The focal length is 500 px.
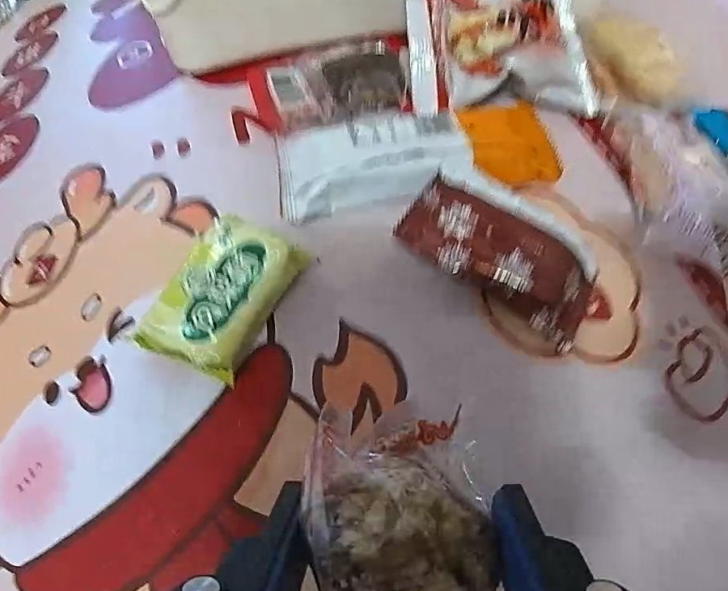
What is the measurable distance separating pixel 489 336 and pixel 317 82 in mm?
165

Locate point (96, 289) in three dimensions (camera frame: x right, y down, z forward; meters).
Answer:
(-0.118, -0.007, 0.198)

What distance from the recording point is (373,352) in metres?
0.18

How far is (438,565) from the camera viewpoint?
0.275 feet

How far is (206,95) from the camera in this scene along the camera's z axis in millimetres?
258

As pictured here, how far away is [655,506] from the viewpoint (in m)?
0.15

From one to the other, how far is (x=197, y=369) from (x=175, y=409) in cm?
1.7

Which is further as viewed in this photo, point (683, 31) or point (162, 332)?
point (683, 31)

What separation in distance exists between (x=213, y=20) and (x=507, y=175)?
0.18 metres

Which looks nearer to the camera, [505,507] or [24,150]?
[505,507]

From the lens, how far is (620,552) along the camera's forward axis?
0.477 ft

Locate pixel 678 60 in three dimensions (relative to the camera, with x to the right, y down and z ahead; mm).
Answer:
(196, -162, 249)

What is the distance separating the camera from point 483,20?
0.680 feet

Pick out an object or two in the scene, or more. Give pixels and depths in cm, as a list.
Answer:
- barcode (289, 90): 25.3 cm

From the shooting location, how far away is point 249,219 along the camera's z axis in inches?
8.39

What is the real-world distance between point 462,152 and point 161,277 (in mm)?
138

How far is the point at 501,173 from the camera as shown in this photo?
0.21 m

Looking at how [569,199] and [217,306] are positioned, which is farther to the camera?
[569,199]
